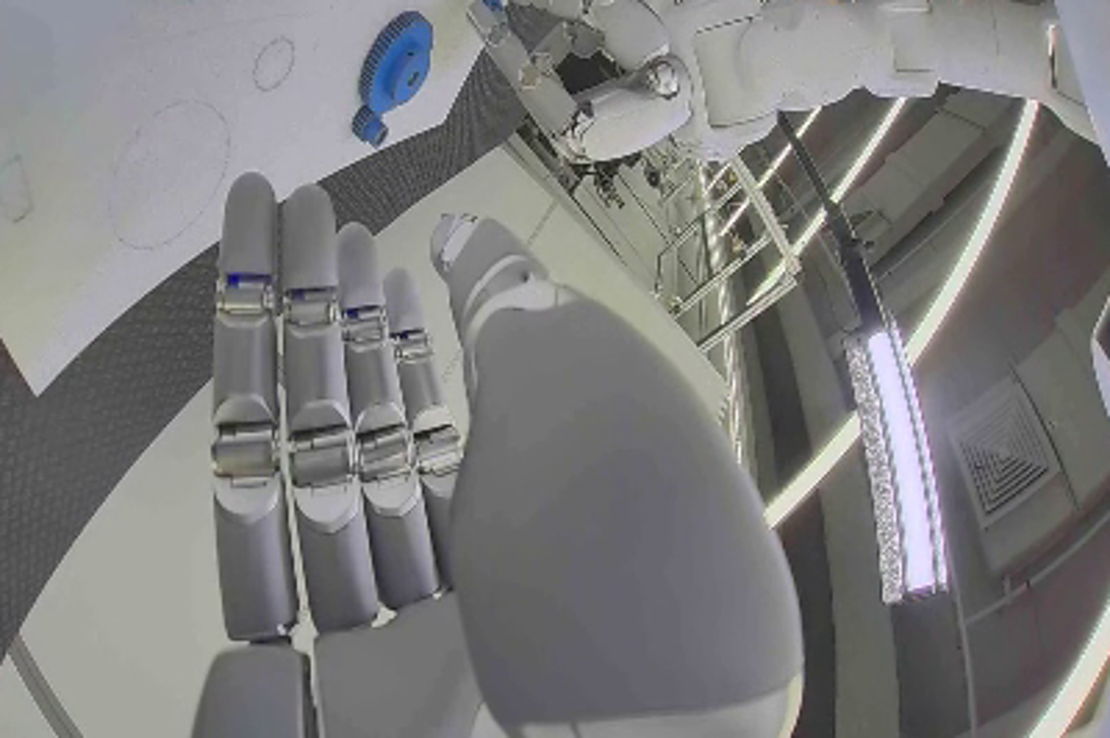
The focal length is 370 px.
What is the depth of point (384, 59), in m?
0.19
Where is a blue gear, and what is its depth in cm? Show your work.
Location: (395, 62)
Edge pixels: (374, 112), (421, 18)
Span in the image = sqrt((421 - 374)**2 + (112 - 18)**2) = 105 px
Actual span ~ 5.8 cm
Depth = focal length * actual span / span in the image = 370 * 5.8 / 105 = 20.4 cm
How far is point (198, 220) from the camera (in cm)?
15.1
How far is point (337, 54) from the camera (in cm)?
16.6
